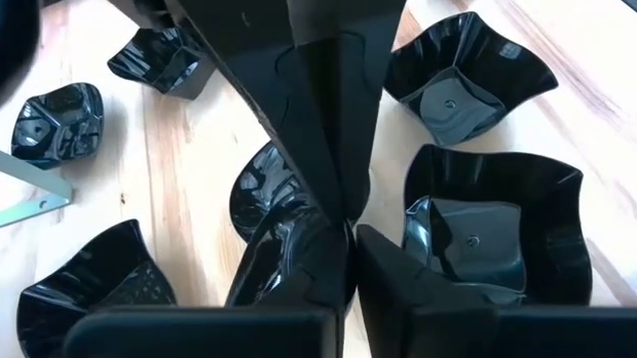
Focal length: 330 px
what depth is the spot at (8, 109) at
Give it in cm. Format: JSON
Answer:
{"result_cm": 34.7}
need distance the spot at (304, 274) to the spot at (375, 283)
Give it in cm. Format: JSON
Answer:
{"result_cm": 1.9}
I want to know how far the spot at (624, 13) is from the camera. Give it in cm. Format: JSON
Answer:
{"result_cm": 25.1}
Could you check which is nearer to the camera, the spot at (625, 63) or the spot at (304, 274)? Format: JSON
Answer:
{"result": "spot at (304, 274)"}
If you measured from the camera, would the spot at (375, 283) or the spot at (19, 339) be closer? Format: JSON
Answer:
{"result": "spot at (375, 283)"}
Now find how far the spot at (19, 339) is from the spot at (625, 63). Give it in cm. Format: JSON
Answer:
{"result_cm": 42.9}
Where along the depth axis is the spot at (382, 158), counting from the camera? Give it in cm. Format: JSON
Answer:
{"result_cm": 23.6}
